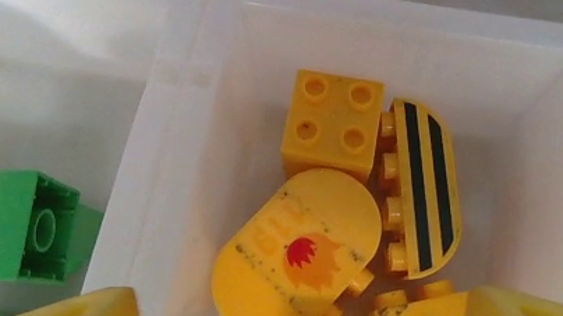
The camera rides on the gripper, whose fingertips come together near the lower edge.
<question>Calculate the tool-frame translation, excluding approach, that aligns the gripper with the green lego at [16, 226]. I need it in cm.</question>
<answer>8.2 centimetres left, 2.7 centimetres down.</answer>
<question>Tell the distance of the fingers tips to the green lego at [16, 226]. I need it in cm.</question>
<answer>10.4 centimetres.</answer>
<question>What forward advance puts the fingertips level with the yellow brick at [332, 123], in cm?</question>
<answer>9.9 centimetres.</answer>
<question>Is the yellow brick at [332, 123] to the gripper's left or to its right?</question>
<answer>Right.</answer>
